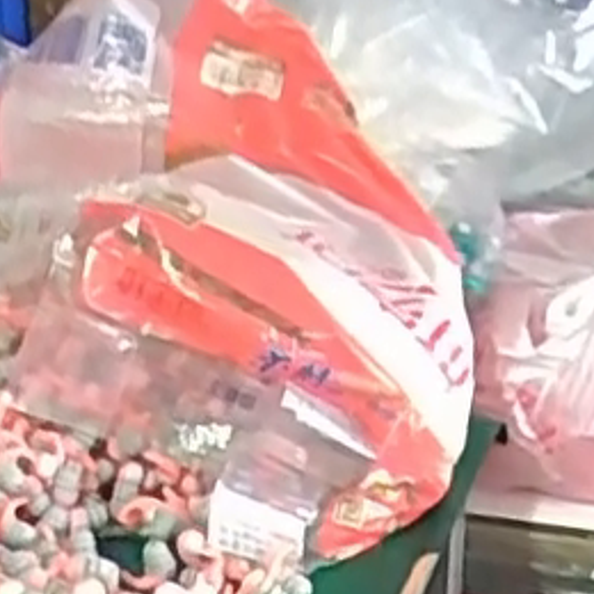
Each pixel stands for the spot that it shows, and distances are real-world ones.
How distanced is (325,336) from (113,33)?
8.37 inches

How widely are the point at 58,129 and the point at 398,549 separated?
288 millimetres

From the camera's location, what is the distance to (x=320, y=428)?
22.14 inches

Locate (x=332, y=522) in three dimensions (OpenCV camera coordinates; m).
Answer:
(0.016, 0.101, 0.593)

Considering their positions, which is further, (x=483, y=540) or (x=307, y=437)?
(x=483, y=540)

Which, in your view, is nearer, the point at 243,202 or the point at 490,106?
the point at 243,202

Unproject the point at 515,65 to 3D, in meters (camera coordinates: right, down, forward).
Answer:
(0.164, -0.173, 1.048)

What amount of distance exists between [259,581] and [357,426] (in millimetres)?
85

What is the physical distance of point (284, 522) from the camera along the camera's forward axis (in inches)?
22.97

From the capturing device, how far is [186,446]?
622 mm

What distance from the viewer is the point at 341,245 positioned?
0.70 metres

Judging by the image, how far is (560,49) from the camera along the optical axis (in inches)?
40.70

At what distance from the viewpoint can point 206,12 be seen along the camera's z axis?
28.47 inches

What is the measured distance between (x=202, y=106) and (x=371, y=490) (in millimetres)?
238

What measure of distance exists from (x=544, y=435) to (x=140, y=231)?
0.28 meters

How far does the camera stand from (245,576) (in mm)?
558

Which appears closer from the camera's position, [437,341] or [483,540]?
[437,341]

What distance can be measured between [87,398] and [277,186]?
153 mm

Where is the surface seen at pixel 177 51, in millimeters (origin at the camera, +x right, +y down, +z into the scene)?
(-64, -129, 724)

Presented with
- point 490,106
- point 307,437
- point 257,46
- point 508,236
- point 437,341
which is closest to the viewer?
point 307,437

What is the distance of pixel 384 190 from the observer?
0.70 metres

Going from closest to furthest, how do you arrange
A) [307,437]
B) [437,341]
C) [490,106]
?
1. [307,437]
2. [437,341]
3. [490,106]

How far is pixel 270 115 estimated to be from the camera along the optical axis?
0.73 meters
